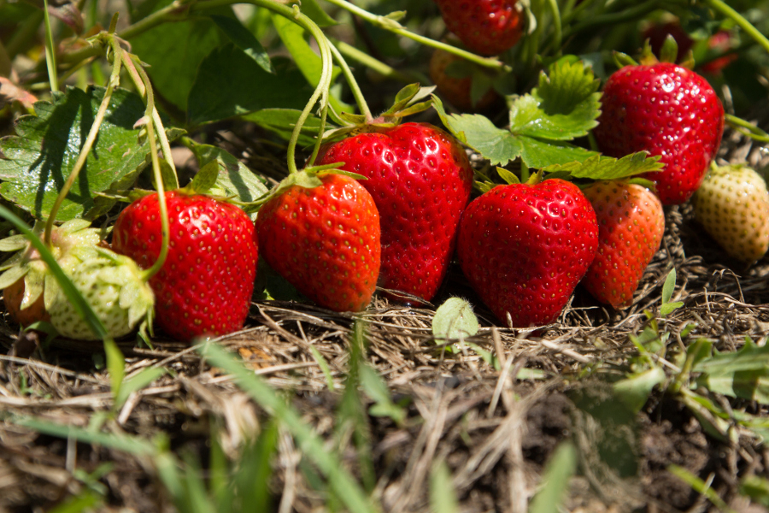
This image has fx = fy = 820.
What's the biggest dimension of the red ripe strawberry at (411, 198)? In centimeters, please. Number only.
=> 4
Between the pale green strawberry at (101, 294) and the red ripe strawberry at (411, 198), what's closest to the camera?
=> pale green strawberry
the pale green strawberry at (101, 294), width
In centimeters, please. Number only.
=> 2
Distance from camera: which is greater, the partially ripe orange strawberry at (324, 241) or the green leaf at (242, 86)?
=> green leaf
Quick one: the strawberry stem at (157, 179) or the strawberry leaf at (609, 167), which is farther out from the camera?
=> strawberry leaf
